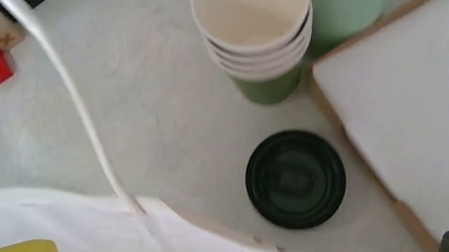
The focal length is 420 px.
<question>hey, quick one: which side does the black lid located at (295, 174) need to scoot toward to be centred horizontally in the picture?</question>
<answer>left</answer>
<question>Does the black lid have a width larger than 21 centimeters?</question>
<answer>no</answer>
